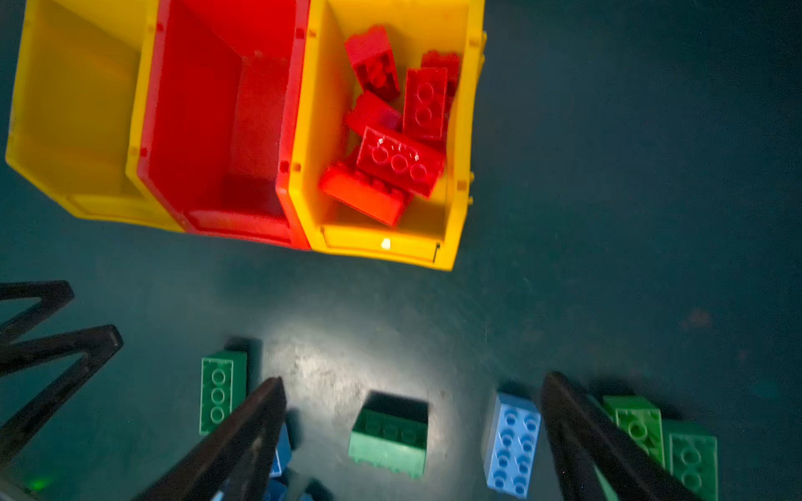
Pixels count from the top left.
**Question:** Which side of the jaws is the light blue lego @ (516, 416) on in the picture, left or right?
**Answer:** Right

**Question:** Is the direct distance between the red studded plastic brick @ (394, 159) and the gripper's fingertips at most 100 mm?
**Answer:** No

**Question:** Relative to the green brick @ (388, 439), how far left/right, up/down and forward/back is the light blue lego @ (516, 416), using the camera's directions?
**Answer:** Right: 103 mm, up: 21 mm, back: 6 mm

